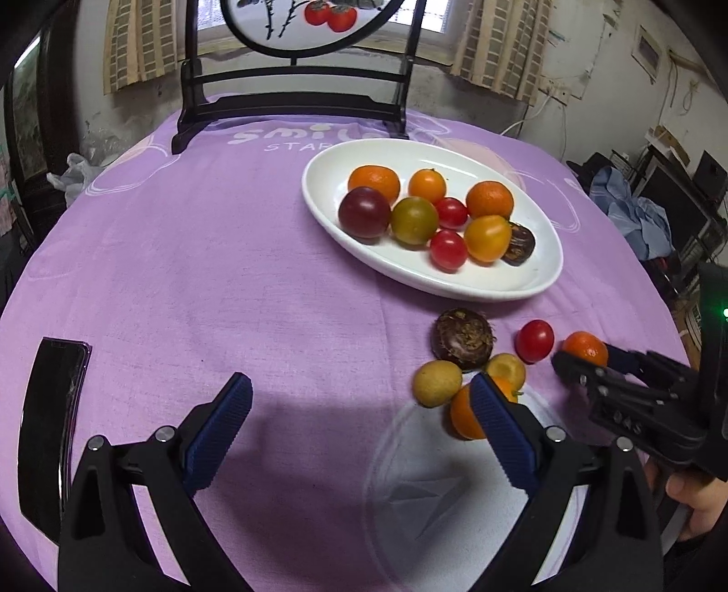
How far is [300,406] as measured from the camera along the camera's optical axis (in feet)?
0.453

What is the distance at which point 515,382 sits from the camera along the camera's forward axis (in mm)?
139

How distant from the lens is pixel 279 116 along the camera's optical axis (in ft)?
1.242

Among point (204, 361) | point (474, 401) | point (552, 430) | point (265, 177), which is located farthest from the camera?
point (265, 177)

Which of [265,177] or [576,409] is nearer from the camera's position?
[576,409]

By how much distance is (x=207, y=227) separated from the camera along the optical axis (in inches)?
8.17

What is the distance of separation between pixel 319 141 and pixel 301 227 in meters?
0.177

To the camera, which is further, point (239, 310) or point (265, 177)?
point (265, 177)

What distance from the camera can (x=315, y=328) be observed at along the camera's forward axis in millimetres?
167

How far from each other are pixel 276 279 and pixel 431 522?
0.177 metres

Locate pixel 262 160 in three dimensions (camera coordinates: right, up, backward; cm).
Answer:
(-11.3, 16.1, -28.0)

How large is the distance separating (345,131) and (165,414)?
1.324ft

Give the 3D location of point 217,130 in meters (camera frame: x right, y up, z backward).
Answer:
(-0.235, 0.279, -0.356)

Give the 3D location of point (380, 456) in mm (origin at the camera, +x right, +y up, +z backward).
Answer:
(10, -80, -128)

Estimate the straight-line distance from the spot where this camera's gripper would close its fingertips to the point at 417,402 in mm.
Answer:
44

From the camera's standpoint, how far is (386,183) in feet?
0.699

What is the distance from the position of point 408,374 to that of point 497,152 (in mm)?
439

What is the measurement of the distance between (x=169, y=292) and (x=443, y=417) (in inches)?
7.74

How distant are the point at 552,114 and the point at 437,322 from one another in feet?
4.239

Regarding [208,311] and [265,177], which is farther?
[265,177]

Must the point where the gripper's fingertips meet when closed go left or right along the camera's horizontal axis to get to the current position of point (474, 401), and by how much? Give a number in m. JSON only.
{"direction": "right", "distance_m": 0.048}

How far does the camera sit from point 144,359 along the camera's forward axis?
13.4 cm

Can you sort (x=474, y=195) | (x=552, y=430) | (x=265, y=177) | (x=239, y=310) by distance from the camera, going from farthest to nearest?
(x=265, y=177), (x=474, y=195), (x=239, y=310), (x=552, y=430)

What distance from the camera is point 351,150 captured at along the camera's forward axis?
0.912ft

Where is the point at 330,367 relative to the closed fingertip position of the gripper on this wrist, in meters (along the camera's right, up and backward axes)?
(-0.017, -0.003, -0.024)

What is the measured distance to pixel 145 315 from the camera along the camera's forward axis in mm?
151

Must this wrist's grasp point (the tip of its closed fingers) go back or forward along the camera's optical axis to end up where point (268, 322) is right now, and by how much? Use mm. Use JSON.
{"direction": "forward", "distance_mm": 35}
